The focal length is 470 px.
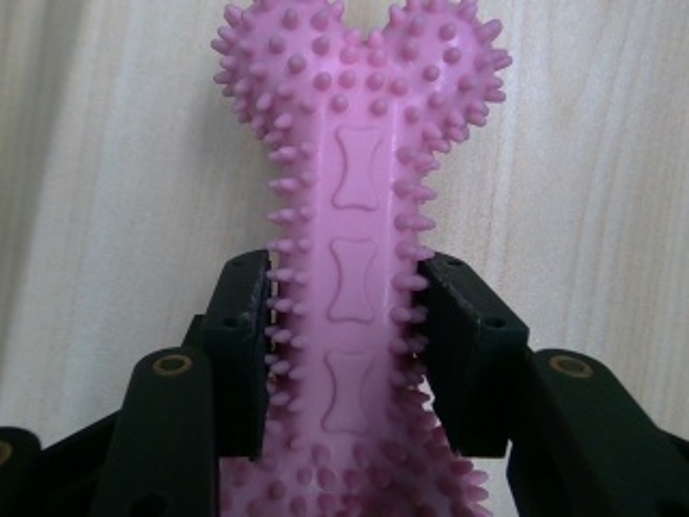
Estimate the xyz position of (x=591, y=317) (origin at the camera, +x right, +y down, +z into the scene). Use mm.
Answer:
(65, 16, 131)

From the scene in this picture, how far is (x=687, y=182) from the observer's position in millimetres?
134

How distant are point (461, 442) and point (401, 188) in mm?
41

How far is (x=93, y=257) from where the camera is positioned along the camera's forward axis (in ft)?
0.381

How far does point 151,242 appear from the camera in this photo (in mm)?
118

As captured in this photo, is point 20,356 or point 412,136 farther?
point 20,356

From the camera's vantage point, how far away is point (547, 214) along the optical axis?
0.427ft

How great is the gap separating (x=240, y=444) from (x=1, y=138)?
4.11 inches

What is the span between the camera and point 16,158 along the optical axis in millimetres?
114

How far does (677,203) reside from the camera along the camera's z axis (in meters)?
0.134

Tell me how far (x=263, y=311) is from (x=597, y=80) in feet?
0.371

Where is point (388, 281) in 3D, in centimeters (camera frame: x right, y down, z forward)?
(0.7, 0.4, 7.8)

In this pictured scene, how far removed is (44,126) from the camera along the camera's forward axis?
115 mm

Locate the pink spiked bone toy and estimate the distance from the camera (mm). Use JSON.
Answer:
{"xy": [360, 268], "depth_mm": 76}

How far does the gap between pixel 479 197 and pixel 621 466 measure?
0.087 metres

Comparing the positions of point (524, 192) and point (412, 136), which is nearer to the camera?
point (412, 136)

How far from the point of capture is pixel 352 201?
0.077 m
